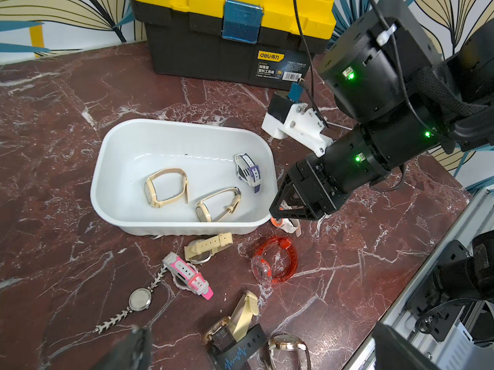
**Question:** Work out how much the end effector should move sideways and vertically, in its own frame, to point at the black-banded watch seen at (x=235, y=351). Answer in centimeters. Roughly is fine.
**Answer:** 3 cm to the left; 16 cm down

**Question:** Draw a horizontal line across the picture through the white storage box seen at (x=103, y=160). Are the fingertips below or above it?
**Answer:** below

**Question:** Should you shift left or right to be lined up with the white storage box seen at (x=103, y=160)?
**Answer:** left

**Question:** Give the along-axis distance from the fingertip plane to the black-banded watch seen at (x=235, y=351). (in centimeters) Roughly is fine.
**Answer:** 10 cm

